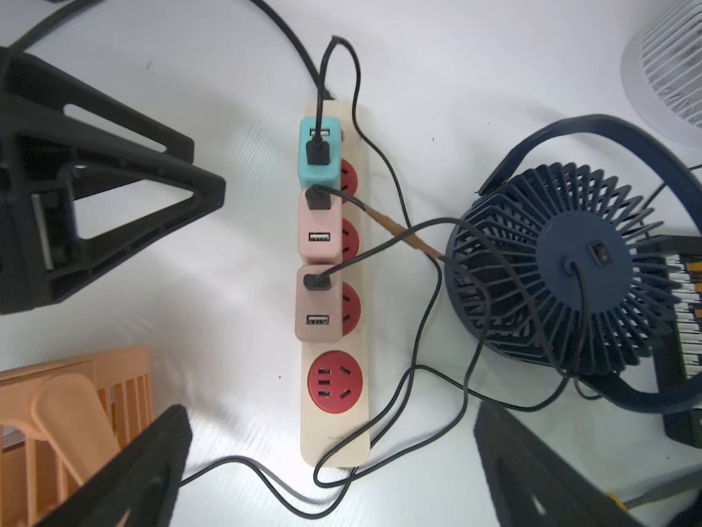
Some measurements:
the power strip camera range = 204 mm.
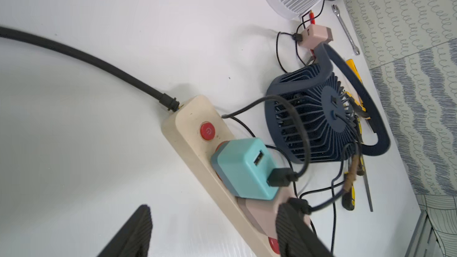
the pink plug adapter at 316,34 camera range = 375 mm.
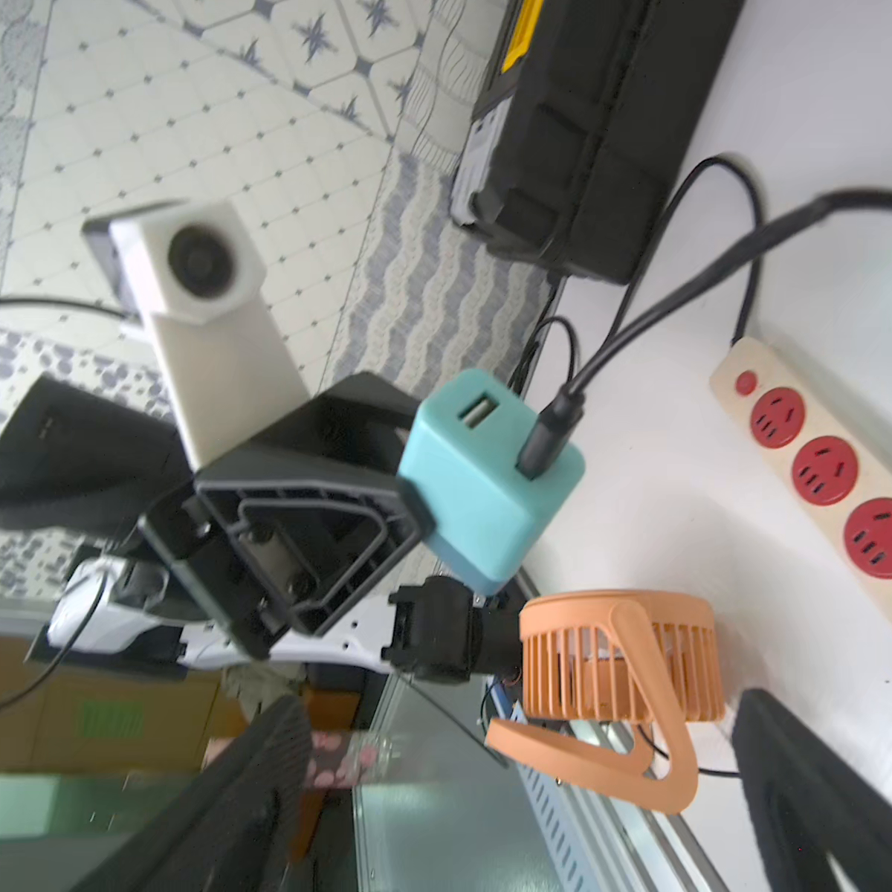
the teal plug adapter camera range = 133 mm.
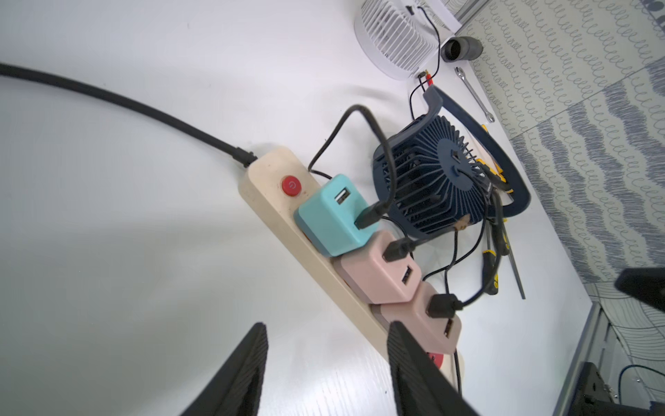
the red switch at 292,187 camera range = 179 mm.
